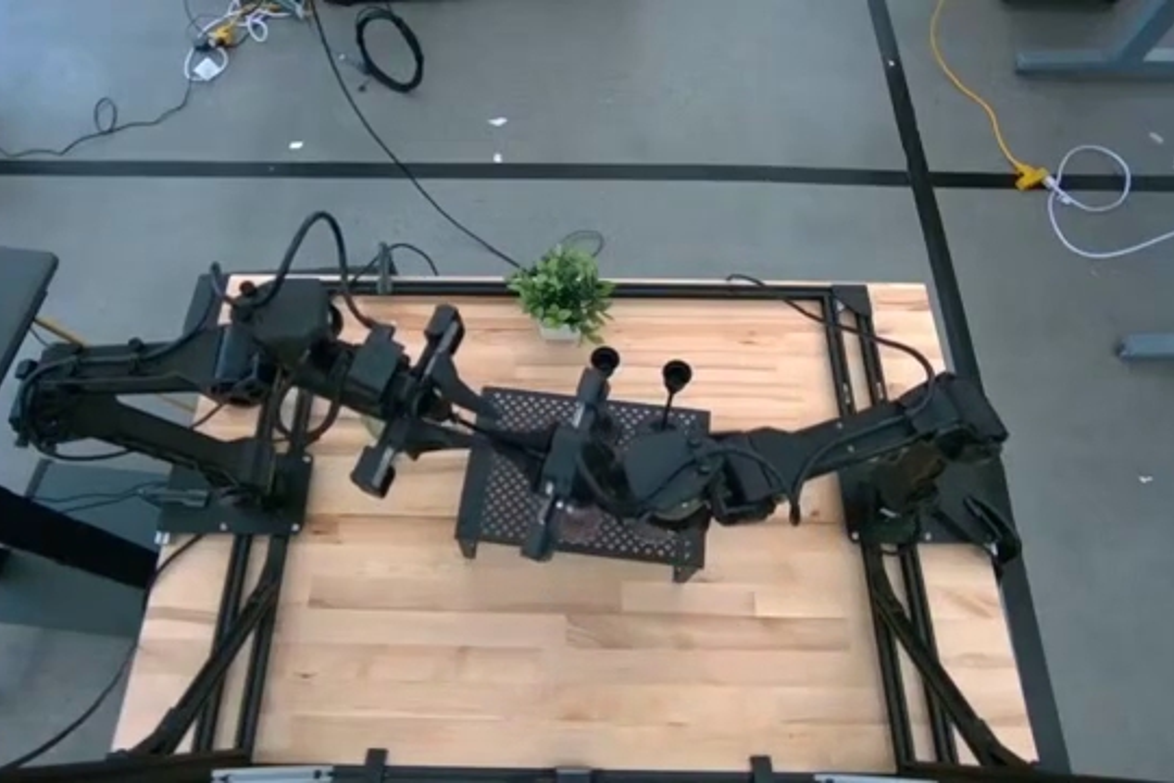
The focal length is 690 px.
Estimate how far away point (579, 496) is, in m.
0.564
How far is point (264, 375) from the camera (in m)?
0.602
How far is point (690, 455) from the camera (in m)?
0.534
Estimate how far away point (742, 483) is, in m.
0.594
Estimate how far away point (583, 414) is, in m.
0.650
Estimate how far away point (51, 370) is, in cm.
64.5
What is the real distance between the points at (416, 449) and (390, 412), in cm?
4.1
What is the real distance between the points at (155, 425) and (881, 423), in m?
0.782
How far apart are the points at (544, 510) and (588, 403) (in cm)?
10.6
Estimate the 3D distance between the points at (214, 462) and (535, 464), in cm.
48.1
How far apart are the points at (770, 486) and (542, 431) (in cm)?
20.6
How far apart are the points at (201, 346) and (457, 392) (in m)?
0.242
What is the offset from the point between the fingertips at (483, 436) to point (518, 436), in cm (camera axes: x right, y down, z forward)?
3.5, -0.1, -1.7
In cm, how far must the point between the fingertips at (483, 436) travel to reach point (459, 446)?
5.0
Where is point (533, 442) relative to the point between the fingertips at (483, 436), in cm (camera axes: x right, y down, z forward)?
4.9, 0.4, -2.6
